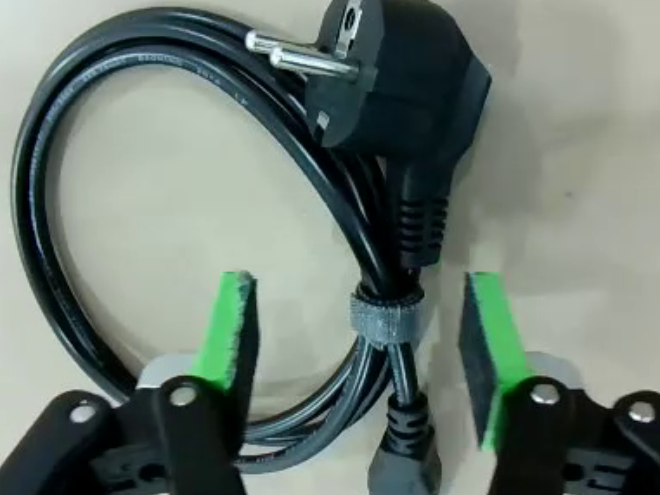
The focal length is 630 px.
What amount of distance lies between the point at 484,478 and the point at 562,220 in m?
0.094

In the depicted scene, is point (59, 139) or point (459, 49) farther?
point (59, 139)

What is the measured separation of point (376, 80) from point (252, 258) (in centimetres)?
8.8

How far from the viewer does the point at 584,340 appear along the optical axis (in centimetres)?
16.2

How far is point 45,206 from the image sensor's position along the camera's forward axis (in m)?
0.218

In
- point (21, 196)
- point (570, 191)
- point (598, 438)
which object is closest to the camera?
point (598, 438)

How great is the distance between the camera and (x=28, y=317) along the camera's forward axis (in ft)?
0.833

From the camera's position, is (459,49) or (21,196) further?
(21,196)

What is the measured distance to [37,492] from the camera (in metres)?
0.083

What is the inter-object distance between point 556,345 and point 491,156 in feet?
0.186

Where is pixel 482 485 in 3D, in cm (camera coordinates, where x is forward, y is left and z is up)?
(19.5, -5.1, -8.0)

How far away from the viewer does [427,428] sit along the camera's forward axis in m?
0.175

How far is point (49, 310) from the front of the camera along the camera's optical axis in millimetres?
226

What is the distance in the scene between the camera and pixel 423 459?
176mm

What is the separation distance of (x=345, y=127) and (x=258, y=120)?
0.169 feet

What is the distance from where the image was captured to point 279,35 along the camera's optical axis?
0.161m

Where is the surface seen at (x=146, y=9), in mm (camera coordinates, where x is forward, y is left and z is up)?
(170, 55, 70)

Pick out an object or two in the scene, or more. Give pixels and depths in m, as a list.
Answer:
- round two-pin plug (404, 85): 0.123 m
- grey strap (383, 321): 0.157 m
